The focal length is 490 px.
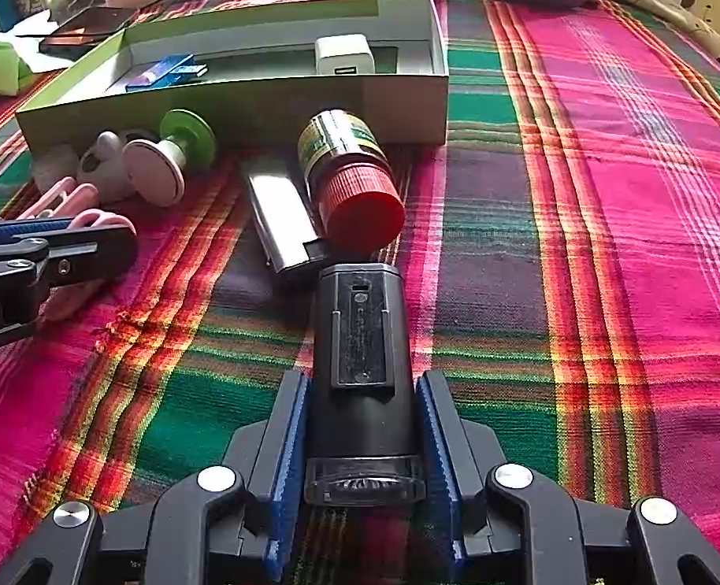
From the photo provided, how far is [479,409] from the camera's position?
12.7 centimetres

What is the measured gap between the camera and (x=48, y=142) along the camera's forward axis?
226 mm

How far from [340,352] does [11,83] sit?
434mm

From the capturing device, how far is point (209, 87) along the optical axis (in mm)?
200

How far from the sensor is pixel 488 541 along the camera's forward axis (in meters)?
0.069

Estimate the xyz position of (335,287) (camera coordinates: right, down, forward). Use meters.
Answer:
(-0.007, -0.001, 0.131)

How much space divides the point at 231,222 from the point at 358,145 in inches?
2.36

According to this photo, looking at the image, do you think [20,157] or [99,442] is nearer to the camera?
[99,442]

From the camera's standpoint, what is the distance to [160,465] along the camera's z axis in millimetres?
120

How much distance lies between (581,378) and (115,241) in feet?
0.528

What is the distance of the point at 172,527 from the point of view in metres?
0.066

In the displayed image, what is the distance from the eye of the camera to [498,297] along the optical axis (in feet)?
0.504

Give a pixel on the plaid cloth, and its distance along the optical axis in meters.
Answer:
[677, 247], 0.163 meters

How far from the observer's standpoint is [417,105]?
7.94 inches

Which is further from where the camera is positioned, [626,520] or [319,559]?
[319,559]

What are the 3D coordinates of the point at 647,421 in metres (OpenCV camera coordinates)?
(0.082, 0.038, 0.118)

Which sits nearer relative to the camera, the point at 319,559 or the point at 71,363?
the point at 319,559
